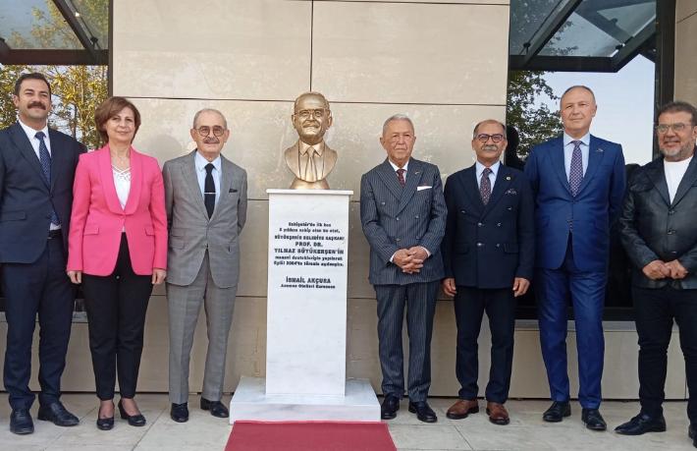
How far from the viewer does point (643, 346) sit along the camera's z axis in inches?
148

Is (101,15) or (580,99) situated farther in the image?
(101,15)

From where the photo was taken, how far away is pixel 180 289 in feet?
12.6

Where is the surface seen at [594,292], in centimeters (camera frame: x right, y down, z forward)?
(149, 41, 392)

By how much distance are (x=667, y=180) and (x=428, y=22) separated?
6.54 ft

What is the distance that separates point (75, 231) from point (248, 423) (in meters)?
1.46

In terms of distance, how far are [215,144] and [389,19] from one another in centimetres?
168

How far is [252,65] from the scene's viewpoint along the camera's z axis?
4.62m

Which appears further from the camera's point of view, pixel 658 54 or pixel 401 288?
pixel 658 54

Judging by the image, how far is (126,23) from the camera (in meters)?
4.59

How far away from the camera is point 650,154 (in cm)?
505

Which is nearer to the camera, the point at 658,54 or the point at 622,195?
the point at 622,195

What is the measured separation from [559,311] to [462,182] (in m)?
1.00

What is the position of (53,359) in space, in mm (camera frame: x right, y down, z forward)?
(-1699, 769, 3717)

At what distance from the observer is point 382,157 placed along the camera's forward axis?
183 inches

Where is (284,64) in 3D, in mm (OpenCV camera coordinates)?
(-461, -1154, 4625)

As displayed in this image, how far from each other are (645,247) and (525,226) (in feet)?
2.21

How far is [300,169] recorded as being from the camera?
406cm

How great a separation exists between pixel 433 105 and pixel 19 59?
10.2 ft

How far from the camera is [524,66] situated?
4945mm

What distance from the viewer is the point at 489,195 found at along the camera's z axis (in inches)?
157
